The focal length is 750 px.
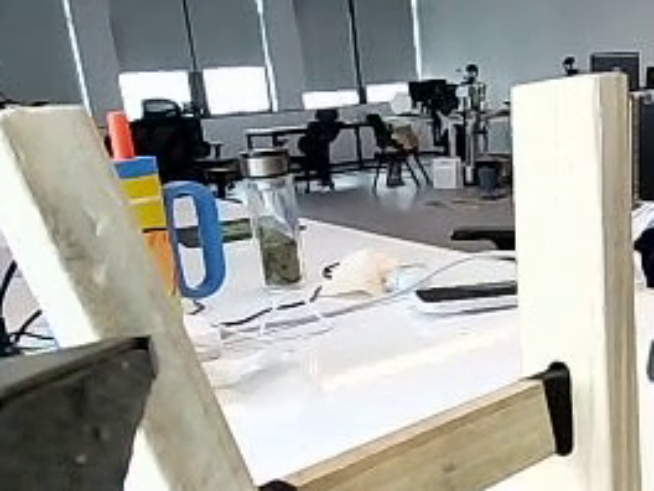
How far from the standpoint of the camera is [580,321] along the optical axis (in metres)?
0.23

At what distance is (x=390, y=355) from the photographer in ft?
2.25

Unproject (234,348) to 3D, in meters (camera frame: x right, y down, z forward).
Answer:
(-0.094, 0.106, 0.767)

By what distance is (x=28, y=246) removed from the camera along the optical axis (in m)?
0.15

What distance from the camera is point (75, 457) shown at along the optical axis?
0.08 meters

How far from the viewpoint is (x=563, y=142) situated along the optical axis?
0.23 m

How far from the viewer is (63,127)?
147 millimetres

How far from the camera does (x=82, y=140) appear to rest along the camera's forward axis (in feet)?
0.49

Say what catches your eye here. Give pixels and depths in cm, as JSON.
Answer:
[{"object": "standing legs", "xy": [590, 405], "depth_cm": 22.6}]

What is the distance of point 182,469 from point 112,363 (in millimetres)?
68

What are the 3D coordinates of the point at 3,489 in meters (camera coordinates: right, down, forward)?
(-0.029, 0.022, 0.069)

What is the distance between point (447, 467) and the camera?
0.20 meters

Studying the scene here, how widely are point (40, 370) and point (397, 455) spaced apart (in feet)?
0.44

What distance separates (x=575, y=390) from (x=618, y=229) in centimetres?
5.3
